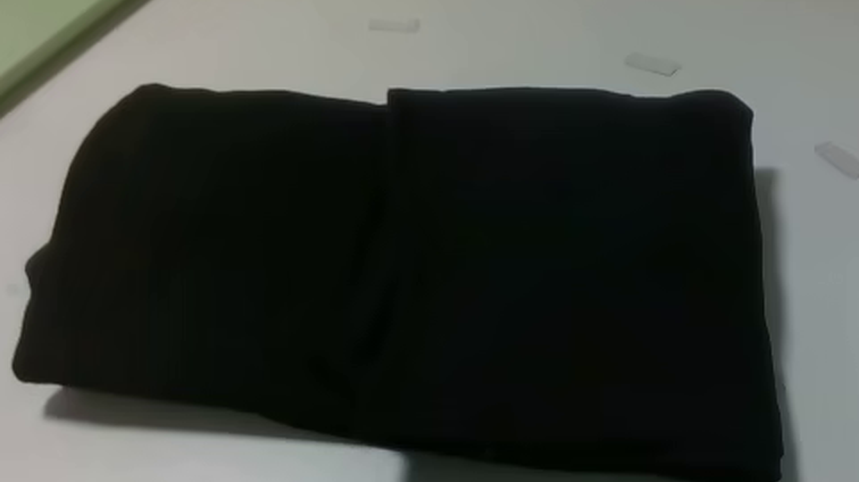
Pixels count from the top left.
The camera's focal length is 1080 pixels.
the cloth at (506, 275) depth (from camera): 46.7 cm
approx. length of the cloth at (506, 275): 31.4 cm
